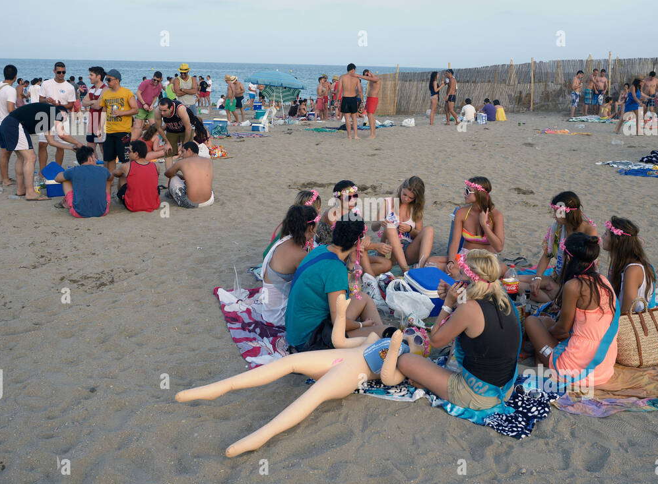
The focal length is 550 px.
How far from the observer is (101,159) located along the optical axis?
1135cm

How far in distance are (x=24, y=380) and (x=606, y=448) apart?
3570mm

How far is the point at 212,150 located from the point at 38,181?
120 inches

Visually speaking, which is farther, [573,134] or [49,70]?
[49,70]

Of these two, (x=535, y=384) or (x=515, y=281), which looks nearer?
(x=535, y=384)

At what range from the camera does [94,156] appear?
23.9 ft

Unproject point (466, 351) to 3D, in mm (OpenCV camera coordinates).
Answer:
(793, 627, 3091)

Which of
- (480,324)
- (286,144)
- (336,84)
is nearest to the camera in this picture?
(480,324)

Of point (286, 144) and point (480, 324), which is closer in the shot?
point (480, 324)

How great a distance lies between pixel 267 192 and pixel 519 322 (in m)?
5.87

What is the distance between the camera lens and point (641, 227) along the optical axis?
21.4 ft

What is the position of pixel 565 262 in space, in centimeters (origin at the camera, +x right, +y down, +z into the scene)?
(157, 14, 352)

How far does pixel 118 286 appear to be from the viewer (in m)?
5.15

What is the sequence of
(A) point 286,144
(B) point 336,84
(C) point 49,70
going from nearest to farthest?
(A) point 286,144 < (B) point 336,84 < (C) point 49,70

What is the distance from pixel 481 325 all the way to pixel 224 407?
5.28 ft

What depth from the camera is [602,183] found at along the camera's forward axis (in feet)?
28.3

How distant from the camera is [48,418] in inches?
129

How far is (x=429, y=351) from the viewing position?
3552 mm

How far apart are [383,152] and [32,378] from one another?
8763mm

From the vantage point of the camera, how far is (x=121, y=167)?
7.69 meters

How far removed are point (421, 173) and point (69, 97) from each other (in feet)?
19.1

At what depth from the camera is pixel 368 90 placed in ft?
43.3

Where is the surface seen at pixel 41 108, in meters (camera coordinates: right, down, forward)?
(-3.96, -1.85, 7.83)
